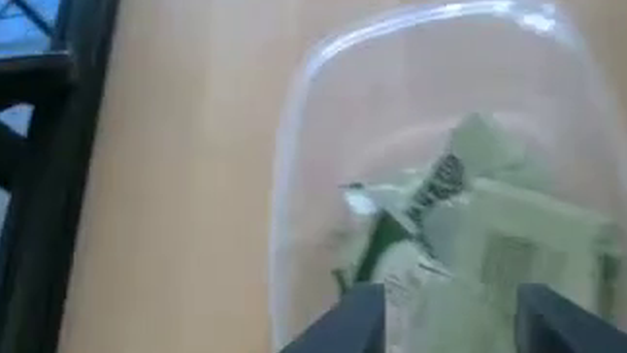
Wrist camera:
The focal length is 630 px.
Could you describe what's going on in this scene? The view looks down at a light tan, wood-like surface, where a clear plastic tub holds some pale green packets with darker green and white parts. Dark gripper tips poke in at the bottom edge, and a black frame-like structure runs along the left side. The image is rather blurry, so any printing on the packets can't be read.
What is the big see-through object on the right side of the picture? A clear plastic container
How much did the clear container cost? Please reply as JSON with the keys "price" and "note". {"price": null, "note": "The photo doesn't show what the container cost, so I can't tell."}
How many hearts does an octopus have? An octopus has three hearts.
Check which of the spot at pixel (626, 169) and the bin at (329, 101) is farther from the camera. bin at (329, 101)
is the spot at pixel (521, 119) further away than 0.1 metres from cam yes
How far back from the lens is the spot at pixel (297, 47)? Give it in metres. 0.289
